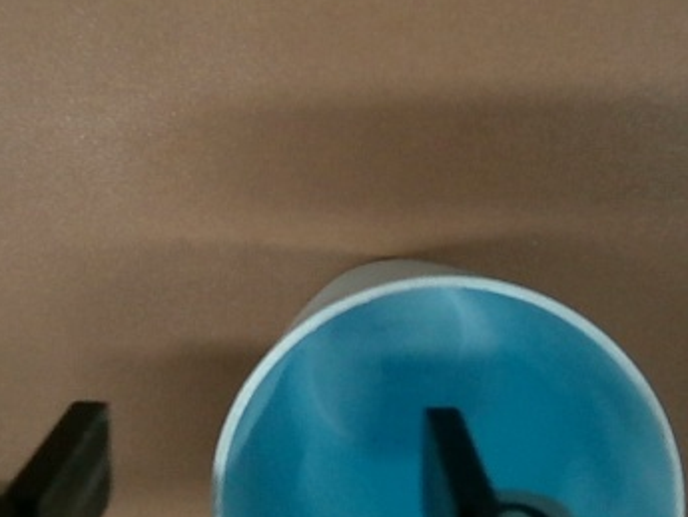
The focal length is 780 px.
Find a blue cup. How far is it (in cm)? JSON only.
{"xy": [318, 460], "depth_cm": 19.3}
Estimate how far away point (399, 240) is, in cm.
20.5
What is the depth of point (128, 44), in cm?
20.4
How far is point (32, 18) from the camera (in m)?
0.20
